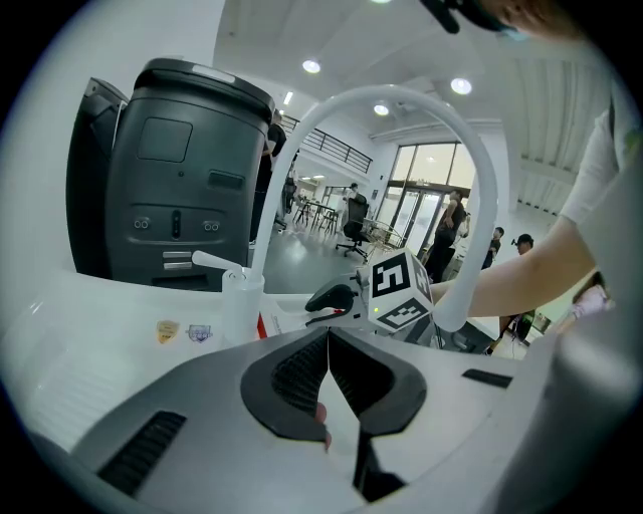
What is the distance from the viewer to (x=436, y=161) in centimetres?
398.2

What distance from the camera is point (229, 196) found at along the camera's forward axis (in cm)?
44.9

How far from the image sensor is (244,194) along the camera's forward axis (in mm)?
491

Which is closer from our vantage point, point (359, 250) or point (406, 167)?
point (359, 250)

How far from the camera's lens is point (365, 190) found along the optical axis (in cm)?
611.2

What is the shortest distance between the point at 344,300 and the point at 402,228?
5.767 metres

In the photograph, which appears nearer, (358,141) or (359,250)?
(359,250)

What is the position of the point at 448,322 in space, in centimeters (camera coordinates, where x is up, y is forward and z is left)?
(-5.4, 9.5, -9.9)

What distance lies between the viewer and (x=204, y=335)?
0.183 meters

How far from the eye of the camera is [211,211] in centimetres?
42.3

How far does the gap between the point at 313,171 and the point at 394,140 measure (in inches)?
141.60

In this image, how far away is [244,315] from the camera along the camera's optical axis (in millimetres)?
180

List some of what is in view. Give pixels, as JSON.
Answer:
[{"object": "tall arched white tap", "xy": [483, 170]}]

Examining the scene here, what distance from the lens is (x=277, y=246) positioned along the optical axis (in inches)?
86.51

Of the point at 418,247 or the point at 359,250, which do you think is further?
the point at 418,247

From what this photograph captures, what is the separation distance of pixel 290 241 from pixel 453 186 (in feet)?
16.512

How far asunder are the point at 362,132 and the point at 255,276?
7146 millimetres

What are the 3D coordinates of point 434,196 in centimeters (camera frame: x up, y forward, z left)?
(196.7, 418.9, -365.6)
